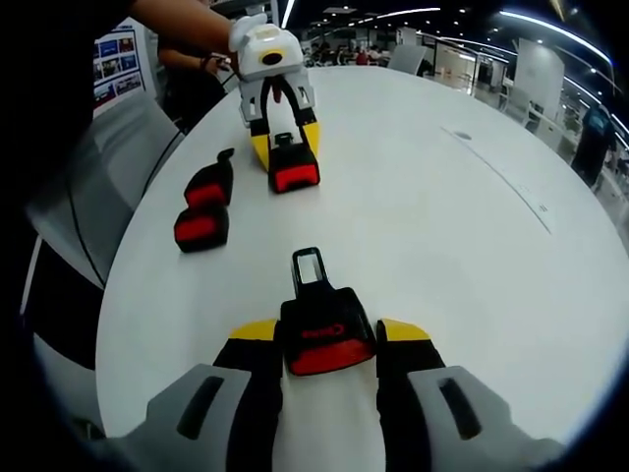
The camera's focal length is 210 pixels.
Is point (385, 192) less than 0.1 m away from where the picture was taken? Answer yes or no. No.
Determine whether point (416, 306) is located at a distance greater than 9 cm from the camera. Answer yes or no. Yes.
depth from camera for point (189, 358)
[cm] 11.2 cm.
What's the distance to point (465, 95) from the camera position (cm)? 64.5 cm.
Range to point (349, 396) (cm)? 9.6 cm.
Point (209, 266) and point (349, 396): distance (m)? 0.153 m.
